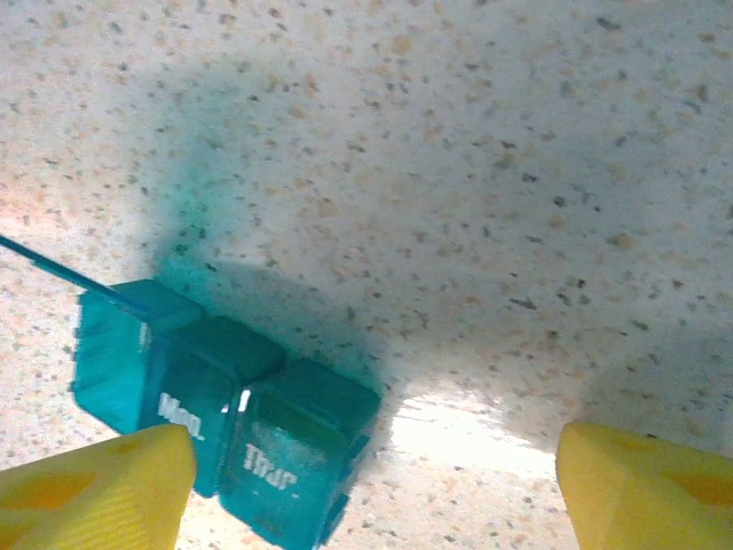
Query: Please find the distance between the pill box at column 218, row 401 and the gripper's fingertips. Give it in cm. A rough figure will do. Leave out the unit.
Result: 4
